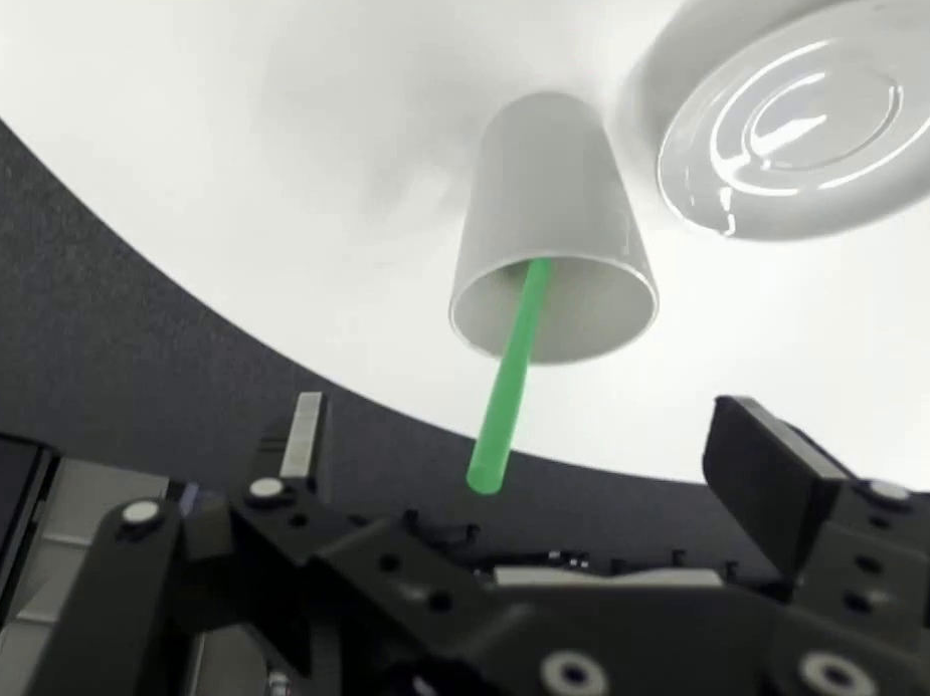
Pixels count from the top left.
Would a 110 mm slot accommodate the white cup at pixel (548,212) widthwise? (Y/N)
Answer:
Y.
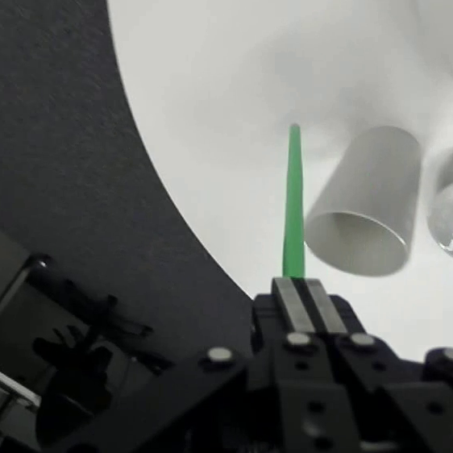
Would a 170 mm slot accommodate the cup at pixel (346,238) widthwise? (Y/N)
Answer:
Y.
